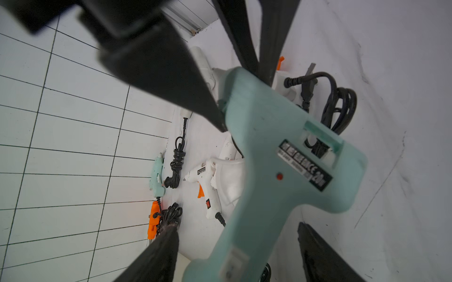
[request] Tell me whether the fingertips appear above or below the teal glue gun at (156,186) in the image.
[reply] below
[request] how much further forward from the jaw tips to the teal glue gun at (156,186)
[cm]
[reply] 29.3 cm
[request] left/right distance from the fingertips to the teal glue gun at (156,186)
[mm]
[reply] left 222 mm
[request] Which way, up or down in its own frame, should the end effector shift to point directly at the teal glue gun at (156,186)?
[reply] down
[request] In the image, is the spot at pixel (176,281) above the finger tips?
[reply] no
